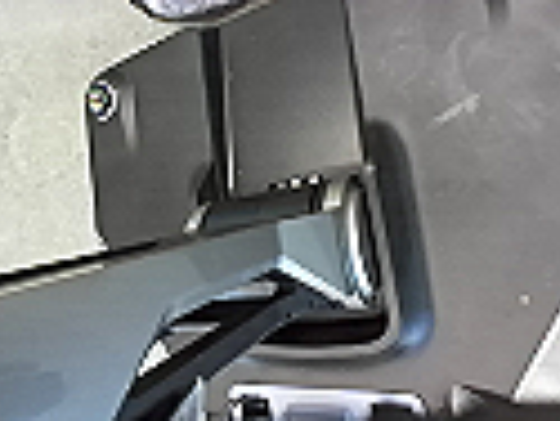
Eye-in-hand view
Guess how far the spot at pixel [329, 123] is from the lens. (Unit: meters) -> 0.460 m.
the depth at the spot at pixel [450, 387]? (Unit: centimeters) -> Around 36.7 cm.
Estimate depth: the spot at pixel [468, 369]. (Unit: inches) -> It's 14.2 in away.
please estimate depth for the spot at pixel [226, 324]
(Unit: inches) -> The camera is 9.5 in from the spot at pixel [226, 324].
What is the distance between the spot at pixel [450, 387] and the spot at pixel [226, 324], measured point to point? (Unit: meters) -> It's about 0.242 m.
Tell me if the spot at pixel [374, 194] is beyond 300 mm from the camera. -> Yes.
